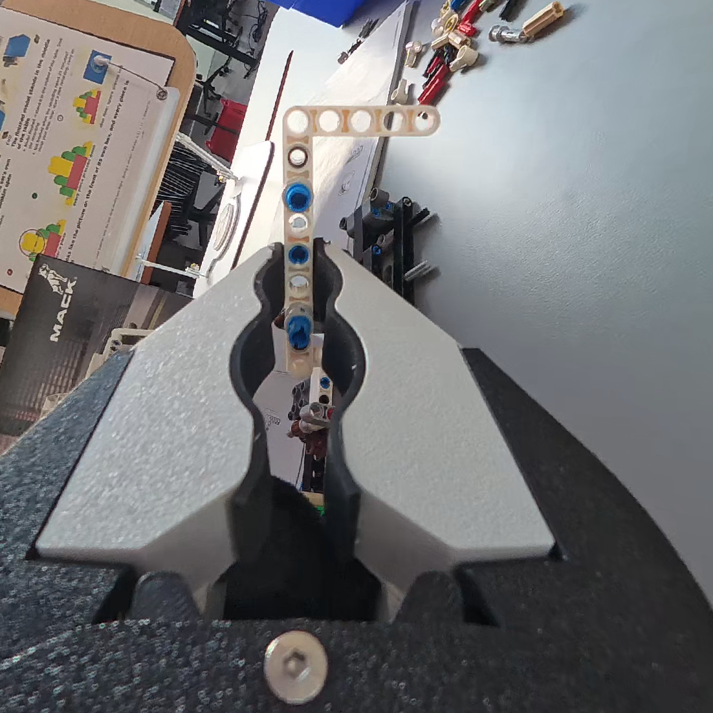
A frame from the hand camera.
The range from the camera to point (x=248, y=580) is 9.3 centimetres.
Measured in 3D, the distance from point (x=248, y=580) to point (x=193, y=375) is 3.7 centimetres.
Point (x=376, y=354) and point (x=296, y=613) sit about 4.6 centimetres from each other.
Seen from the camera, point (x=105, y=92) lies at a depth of 49.3 centimetres.
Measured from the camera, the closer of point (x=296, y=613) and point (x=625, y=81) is point (x=296, y=613).
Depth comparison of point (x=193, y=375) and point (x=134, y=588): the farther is point (x=193, y=375).
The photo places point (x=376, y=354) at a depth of 9.7 centimetres.
